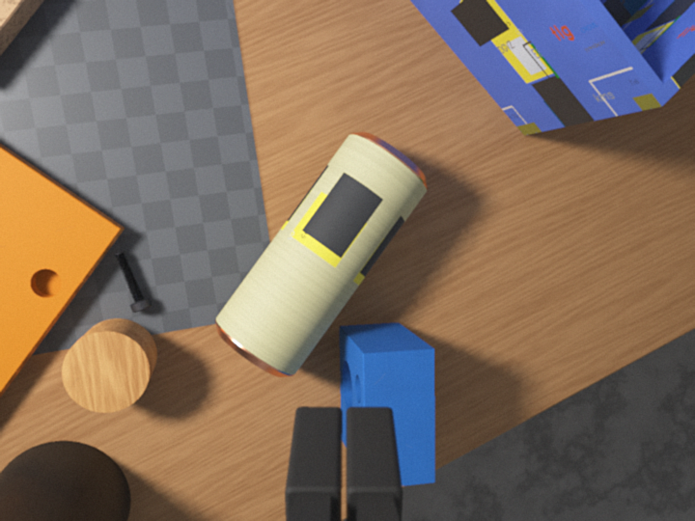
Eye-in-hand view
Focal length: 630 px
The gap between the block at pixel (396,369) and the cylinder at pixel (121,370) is 10.7 centimeters.
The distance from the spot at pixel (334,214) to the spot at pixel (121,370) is 13.7 centimeters.
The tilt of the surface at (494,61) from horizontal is 90°.
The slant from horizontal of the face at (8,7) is 1°.
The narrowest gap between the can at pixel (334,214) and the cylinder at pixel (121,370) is 3.7 centimeters.
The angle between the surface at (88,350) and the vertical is 90°.
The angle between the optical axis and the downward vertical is 12°.
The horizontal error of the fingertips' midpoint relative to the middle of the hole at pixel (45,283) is 11.6 centimeters.
